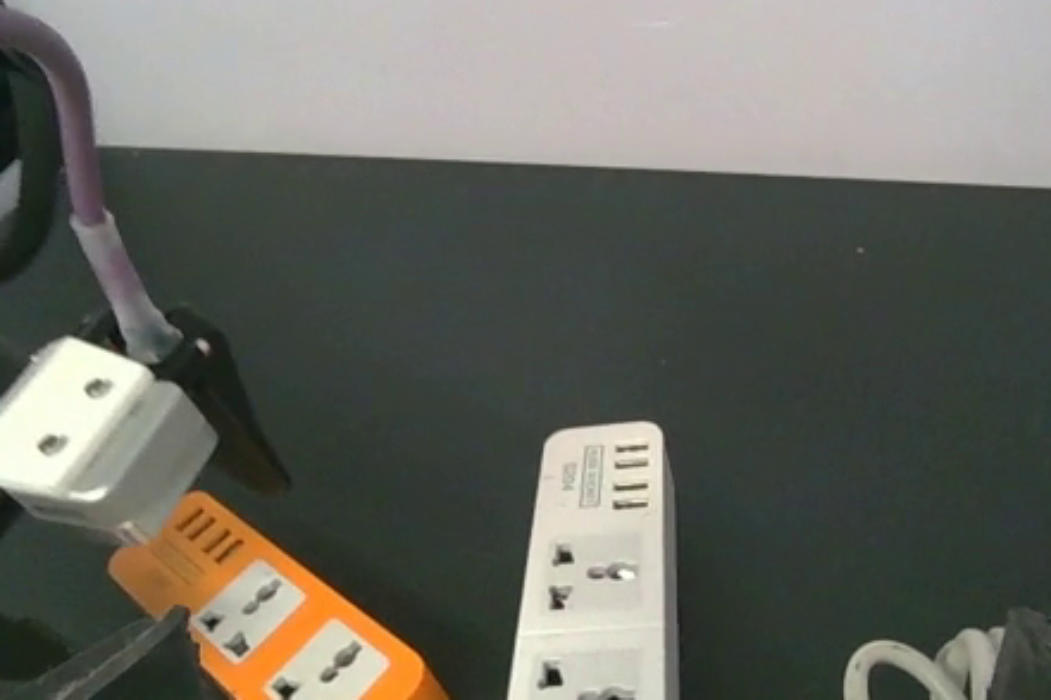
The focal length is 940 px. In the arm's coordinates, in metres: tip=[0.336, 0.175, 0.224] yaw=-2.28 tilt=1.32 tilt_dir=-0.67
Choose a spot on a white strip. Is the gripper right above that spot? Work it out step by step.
White strip: at (594, 636)
Going straight down, the gripper lands: below the image
Offset right in the image ≈ -0.031 m
Offset up in the image ≈ 0.113 m
Image right, in the arm's axes = (cos(yaw), sin(yaw)) = (cos(-2.28), sin(-2.28)) = (-0.651, -0.759)
Image up, in the arm's axes = (-sin(yaw), cos(yaw)) = (0.759, -0.651)
Move = offset right × image right + offset up × image up = -0.031 × (-0.651, -0.759) + 0.113 × (0.759, -0.651) = (0.106, -0.050) m
New position = tip + move = (0.336, 0.175) + (0.106, -0.050) = (0.442, 0.125) m
Distance to move = √(0.106² + (-0.050)²) = 0.117 m
Lined up (within 0.02 m)? 0.117 ≥ 0.02, so no
